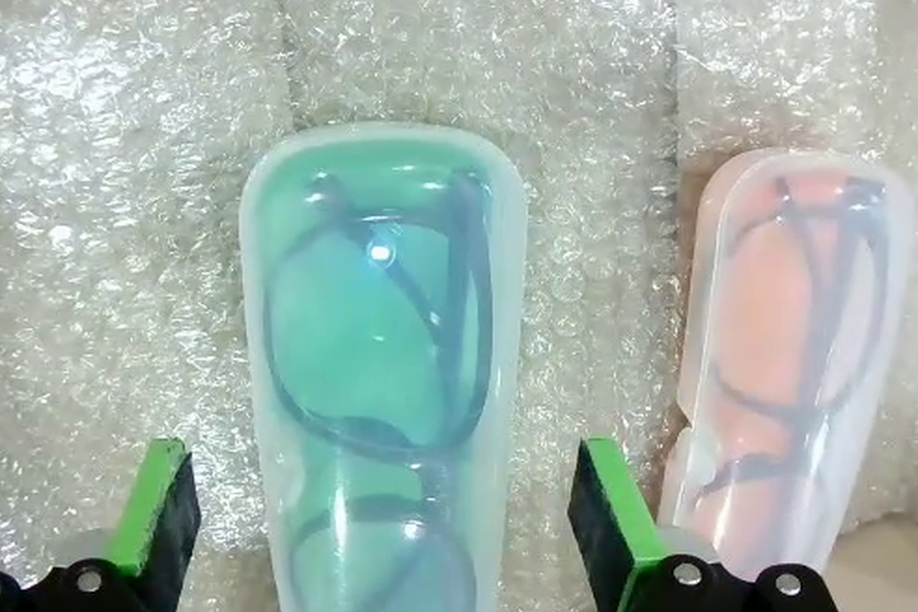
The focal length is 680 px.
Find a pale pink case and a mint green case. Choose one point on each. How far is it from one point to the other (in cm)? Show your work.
Pale pink case: pixel (788, 329), depth ≈ 15.3 cm
Mint green case: pixel (379, 385), depth ≈ 14.5 cm
Offset in the image plane ≈ 10.1 cm
Depth offset = 15.3 − 14.5 = 0.8 cm
Total distance = √(offset in the image plane² + depth offset²) = √(10.1² + 0.8²) = 10.1 cm
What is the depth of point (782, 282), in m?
0.150
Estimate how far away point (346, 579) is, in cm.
16.2
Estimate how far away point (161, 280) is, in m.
0.156
